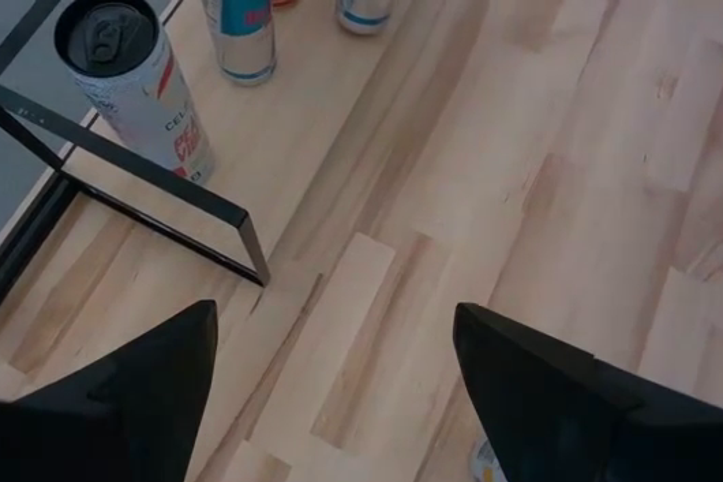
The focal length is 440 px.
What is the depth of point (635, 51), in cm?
46.9
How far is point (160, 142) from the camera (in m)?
0.289
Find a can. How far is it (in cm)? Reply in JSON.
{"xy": [115, 52], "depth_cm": 22.7}
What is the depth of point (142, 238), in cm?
40.7
